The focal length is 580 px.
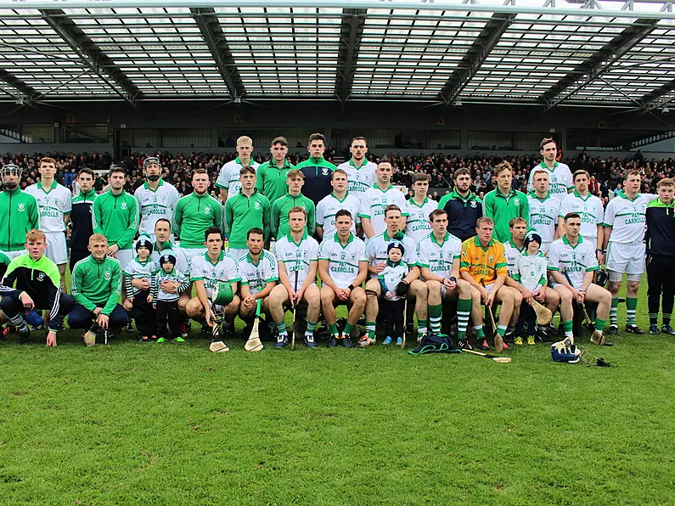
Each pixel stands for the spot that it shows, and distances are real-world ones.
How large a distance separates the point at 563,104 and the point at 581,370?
30.6m

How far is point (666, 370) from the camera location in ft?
17.6

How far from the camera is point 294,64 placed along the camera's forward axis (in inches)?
1018

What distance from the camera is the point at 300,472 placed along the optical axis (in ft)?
10.4

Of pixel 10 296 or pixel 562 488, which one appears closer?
pixel 562 488

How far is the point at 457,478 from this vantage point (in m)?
3.12

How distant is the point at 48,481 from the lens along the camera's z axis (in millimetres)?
3057

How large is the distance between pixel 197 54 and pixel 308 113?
1055cm

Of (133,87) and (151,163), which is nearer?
(151,163)

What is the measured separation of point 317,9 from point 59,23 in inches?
378

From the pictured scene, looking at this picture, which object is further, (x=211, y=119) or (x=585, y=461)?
(x=211, y=119)

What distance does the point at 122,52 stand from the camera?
79.7ft

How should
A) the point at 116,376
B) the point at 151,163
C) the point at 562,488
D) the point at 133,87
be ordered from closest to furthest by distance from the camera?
the point at 562,488 → the point at 116,376 → the point at 151,163 → the point at 133,87

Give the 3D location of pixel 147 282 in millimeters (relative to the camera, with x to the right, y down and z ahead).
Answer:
(-2120, 326, 6500)

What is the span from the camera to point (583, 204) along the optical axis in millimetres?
7594

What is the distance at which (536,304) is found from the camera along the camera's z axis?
653cm

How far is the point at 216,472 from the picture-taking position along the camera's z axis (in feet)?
10.4

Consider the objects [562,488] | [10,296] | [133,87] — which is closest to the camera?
[562,488]

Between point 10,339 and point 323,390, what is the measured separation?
153 inches

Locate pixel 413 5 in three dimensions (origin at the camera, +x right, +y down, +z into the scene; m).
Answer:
(2.10, -6.79, 16.00)

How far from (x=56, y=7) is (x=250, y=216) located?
13.2 metres

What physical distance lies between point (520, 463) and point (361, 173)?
4711mm

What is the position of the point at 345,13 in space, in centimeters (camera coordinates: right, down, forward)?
(30, -846, 2058)
